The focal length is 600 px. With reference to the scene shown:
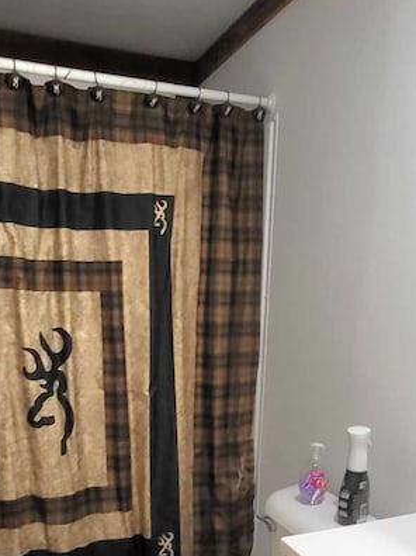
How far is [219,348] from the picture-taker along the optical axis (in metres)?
2.05

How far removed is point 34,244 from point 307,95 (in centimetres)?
94

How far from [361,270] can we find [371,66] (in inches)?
20.3

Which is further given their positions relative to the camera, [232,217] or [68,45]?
[68,45]

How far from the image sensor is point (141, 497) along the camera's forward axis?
78.2 inches

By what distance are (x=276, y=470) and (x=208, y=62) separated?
163 centimetres

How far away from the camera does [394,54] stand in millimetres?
1589

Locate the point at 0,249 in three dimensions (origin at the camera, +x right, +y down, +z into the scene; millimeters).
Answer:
(-617, -71, 1838)

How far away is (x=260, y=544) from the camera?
6.85 feet

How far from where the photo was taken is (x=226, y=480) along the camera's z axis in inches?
81.5

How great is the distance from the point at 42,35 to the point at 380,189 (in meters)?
1.54

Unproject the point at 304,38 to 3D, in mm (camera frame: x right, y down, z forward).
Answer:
(292, -695, 1958)

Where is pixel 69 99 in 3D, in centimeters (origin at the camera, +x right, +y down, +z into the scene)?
(-41, -51, 191)

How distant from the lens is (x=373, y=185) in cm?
163

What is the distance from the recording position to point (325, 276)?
71.1 inches

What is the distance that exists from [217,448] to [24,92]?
4.17 feet

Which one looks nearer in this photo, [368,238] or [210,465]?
[368,238]

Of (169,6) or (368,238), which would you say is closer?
(368,238)

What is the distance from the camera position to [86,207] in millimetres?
1941

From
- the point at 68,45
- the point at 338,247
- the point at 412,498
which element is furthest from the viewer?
the point at 68,45

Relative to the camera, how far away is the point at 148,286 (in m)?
1.99

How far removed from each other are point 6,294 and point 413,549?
53.2 inches

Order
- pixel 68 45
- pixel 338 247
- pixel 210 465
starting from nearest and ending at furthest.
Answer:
pixel 338 247
pixel 210 465
pixel 68 45
